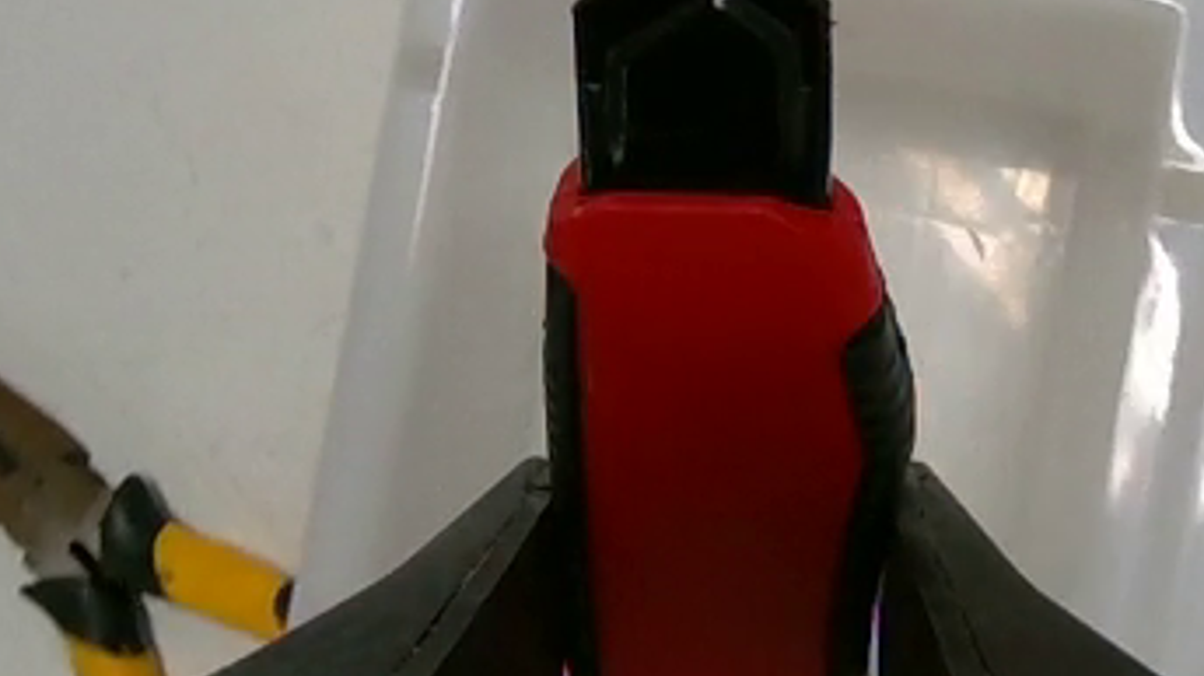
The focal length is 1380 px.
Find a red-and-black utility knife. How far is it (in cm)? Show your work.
Location: (715, 639)
Opposite edges: (561, 504), (897, 504)
Size in the image = 897 − 561 = 336 px
Real size ≈ 3.0 cm
Depth = focal length × real size ÷ size in the image = 1380 × 3.0 ÷ 336 = 12.3 cm
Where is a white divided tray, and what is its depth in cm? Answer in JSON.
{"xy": [453, 183], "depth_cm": 20.2}
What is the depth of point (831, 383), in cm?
11.3
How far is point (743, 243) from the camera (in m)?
0.106
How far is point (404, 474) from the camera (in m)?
0.203
